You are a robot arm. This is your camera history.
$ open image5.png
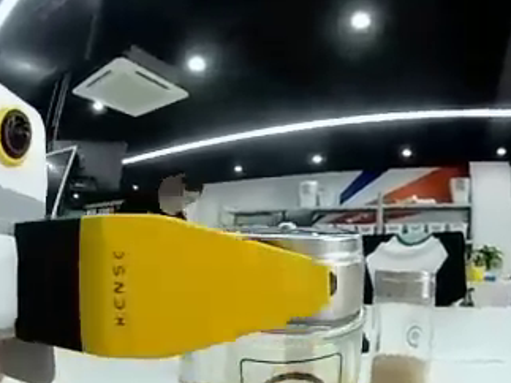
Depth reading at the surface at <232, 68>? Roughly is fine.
The surface at <232, 68> sits about 3.3 m away.
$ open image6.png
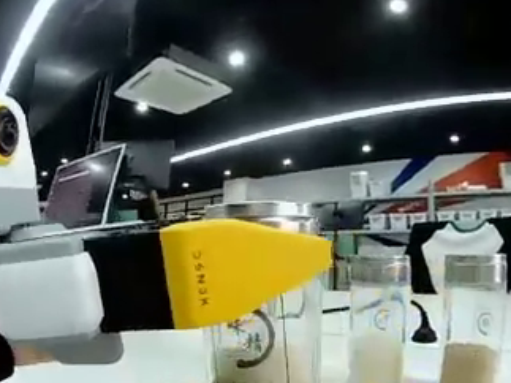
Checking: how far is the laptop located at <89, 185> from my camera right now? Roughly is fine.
The depth is 0.7 m.
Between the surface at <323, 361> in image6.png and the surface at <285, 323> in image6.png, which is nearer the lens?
The surface at <285, 323> in image6.png, it seems.
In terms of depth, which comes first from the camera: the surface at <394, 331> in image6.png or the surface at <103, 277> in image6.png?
I'd say the surface at <103, 277> in image6.png.
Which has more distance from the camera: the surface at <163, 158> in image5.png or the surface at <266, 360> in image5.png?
the surface at <163, 158> in image5.png
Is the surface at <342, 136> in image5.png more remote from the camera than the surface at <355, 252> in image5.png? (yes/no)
yes
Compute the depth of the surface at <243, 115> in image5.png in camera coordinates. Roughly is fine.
Close to 4.3 m.
